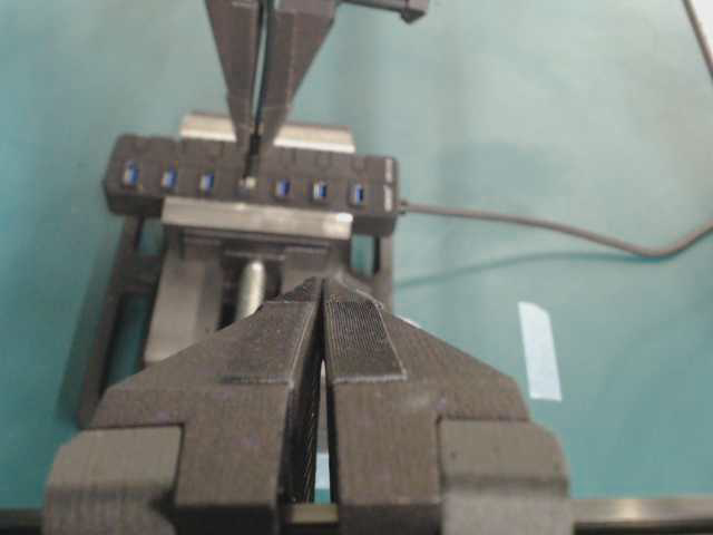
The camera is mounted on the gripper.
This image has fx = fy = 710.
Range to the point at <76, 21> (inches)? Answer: 20.5 in, roughly.
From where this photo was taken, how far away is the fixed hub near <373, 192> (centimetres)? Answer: Maybe 38.8 cm.
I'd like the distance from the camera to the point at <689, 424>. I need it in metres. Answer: Depth: 0.391 m.
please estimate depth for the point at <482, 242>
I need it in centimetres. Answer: It's roughly 44.6 cm from the lens.
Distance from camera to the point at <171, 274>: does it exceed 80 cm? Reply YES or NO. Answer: NO
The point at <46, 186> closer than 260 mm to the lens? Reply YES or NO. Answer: NO
